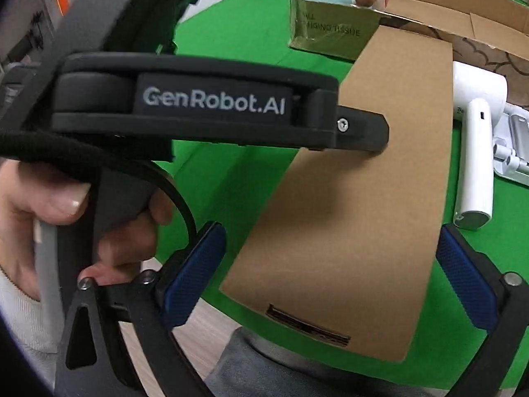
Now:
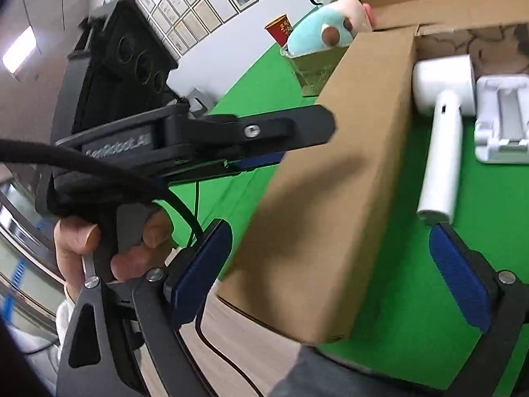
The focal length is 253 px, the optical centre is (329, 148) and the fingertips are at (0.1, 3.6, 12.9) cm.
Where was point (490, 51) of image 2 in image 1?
[511, 79]
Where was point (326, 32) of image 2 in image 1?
out of view
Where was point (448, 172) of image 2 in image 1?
[490, 179]
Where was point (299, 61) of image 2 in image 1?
[313, 6]
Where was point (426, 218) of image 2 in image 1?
[463, 219]
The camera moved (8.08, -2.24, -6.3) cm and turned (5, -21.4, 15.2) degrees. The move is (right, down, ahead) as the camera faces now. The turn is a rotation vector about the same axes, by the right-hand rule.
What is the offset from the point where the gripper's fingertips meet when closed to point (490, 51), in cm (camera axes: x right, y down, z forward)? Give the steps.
In image 1: (511, 79)
Lens distortion: too large to triangulate
Depth ≈ 20.4 cm
Right of the camera ≈ 16.3 cm
Down from the camera ≈ -9.9 cm
Offset = (right, down, depth) - fingertips = (16.3, -9.9, 20.4) - (0.1, 3.6, 12.9) = (16.2, -13.5, 7.5) cm
Between the fingers? no
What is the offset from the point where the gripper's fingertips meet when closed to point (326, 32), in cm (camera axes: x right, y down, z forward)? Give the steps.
In image 1: out of view, so can't triangulate
Depth ≈ 28.3 cm
Right of the camera ≈ -0.4 cm
Down from the camera ≈ -14.1 cm
Offset = (right, down, depth) - fingertips = (-0.4, -14.1, 28.3) - (0.1, 3.6, 12.9) = (-0.5, -17.7, 15.4) cm
Between the fingers? no
